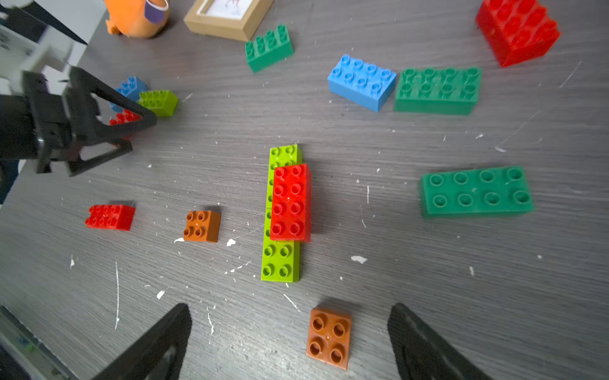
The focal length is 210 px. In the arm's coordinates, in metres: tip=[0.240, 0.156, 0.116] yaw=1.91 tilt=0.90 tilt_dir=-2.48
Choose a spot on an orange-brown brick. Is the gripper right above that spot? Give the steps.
Orange-brown brick: pixel (201, 230)
Spot straight below the gripper: (339, 297)
Gap right in the image ≈ -0.143 m
Gap up in the image ≈ 0.061 m
Image right, in the arm's axes = (cos(yaw), sin(yaw)) = (cos(1.91), sin(1.91)) = (-0.333, 0.943)
Image up, in the arm's axes = (-sin(yaw), cos(yaw)) = (-0.943, -0.333)
Move = gap right × image right + gap up × image up = -0.143 × (-0.333, 0.943) + 0.061 × (-0.943, -0.333) = (-0.010, -0.155) m
New position = tip + move = (0.240, 0.156) + (-0.010, -0.155) = (0.230, 0.001) m
Length of the move = √((-0.010)² + (-0.155)²) = 0.155 m
Lined up (within 0.02 m)? 0.155 ≥ 0.02, so no
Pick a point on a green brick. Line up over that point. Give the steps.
Green brick: pixel (485, 192)
Spot straight below the gripper: (339, 297)
Gap right in the image ≈ 0.116 m
Gap up in the image ≈ 0.069 m
Image right, in the arm's axes = (cos(yaw), sin(yaw)) = (cos(1.91), sin(1.91)) = (-0.333, 0.943)
Image up, in the arm's axes = (-sin(yaw), cos(yaw)) = (-0.943, -0.333)
Move = gap right × image right + gap up × image up = 0.116 × (-0.333, 0.943) + 0.069 × (-0.943, -0.333) = (-0.104, 0.086) m
New position = tip + move = (0.240, 0.156) + (-0.104, 0.086) = (0.136, 0.242) m
Length of the move = √((-0.104)² + 0.086²) = 0.135 m
Lined up before the move (within 0.02 m)? 0.135 ≥ 0.02, so no
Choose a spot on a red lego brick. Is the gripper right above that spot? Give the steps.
Red lego brick: pixel (521, 32)
Spot straight below the gripper: (339, 297)
Gap right in the image ≈ 0.168 m
Gap up in the image ≈ 0.191 m
Image right, in the arm's axes = (cos(yaw), sin(yaw)) = (cos(1.91), sin(1.91)) = (-0.333, 0.943)
Image up, in the arm's axes = (-sin(yaw), cos(yaw)) = (-0.943, -0.333)
Move = gap right × image right + gap up × image up = 0.168 × (-0.333, 0.943) + 0.191 × (-0.943, -0.333) = (-0.236, 0.095) m
New position = tip + move = (0.240, 0.156) + (-0.236, 0.095) = (0.004, 0.251) m
Length of the move = √((-0.236)² + 0.095²) = 0.254 m
Lined up (within 0.02 m)? 0.254 ≥ 0.02, so no
